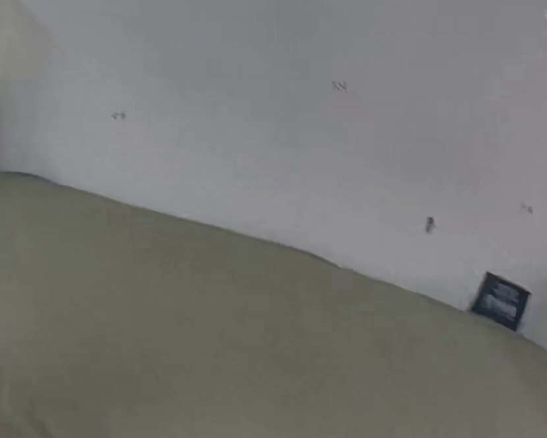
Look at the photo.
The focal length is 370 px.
Tell me the distance from the camera to the point at x=156, y=127. I need it in meters. Roughly is fine. 1.09m
How far back from the lens is the point at x=171, y=383? I need it in meters. Roughly is fine. 0.38m
the point at x=18, y=411 further than 0.4m from cam
Yes or no? no
the depth at the point at x=397, y=292? I need it in meters. Roughly is fine. 0.95m
Need depth of the point at x=436, y=412 from the camera. I need it in meters. Roughly is fine. 0.47m
Find out if the point at x=302, y=2 is farther than 0.4m from the camera
Yes or no? yes
